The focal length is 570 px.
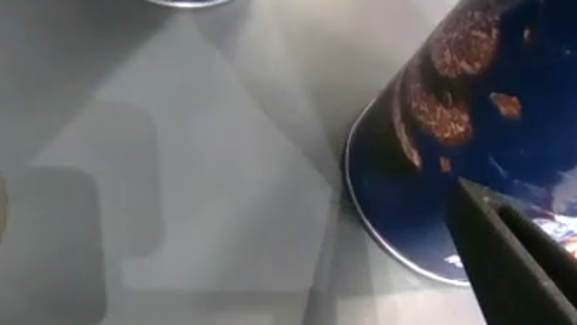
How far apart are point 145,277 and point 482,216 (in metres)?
0.078

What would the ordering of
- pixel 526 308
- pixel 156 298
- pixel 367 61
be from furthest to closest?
pixel 367 61
pixel 156 298
pixel 526 308

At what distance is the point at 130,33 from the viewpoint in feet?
0.564

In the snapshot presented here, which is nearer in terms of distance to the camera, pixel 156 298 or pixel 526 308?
pixel 526 308

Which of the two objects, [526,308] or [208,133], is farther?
[208,133]

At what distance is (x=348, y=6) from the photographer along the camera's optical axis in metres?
0.198

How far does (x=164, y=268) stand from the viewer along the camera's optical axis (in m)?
0.140

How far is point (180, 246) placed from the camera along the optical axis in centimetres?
14.4

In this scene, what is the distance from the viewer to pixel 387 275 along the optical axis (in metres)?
0.156

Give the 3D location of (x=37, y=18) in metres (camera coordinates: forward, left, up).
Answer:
(0.167, 0.076, 0.044)

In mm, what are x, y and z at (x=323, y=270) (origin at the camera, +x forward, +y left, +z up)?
(151, -9, -29)

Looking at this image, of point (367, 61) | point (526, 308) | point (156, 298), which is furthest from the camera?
point (367, 61)

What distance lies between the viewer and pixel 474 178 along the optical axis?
5.02 inches

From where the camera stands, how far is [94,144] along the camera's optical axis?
152 millimetres

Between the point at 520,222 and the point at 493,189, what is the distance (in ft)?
0.040

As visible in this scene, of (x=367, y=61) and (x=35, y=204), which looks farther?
(x=367, y=61)

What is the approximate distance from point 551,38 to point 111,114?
0.107 meters

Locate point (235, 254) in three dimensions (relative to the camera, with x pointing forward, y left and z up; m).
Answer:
(0.147, 0.014, -0.024)

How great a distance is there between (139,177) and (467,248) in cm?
8.2

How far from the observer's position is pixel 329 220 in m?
0.158

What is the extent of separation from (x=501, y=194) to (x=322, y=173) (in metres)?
0.053

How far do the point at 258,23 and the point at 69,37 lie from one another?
5.9 cm

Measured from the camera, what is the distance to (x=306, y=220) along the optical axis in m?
0.157
